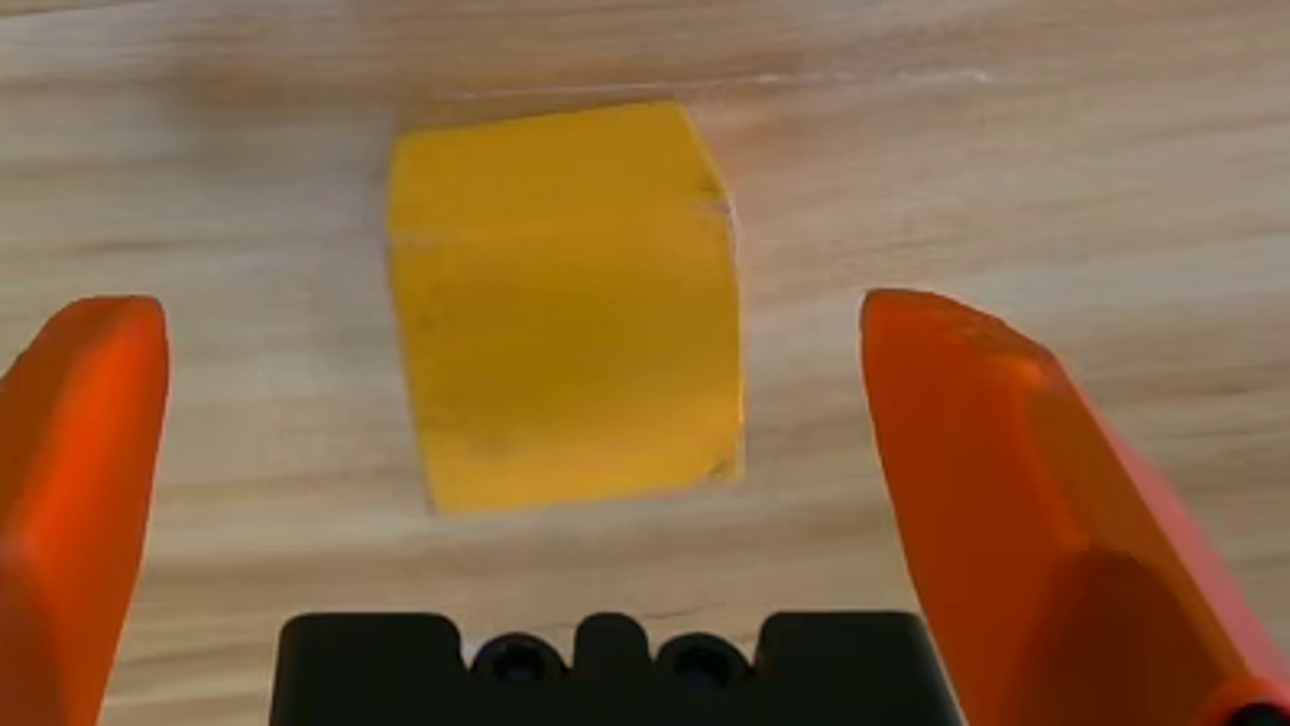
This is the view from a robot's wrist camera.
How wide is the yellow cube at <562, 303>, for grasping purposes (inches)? 1.5 inches
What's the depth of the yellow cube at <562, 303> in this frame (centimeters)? 14.6 centimeters
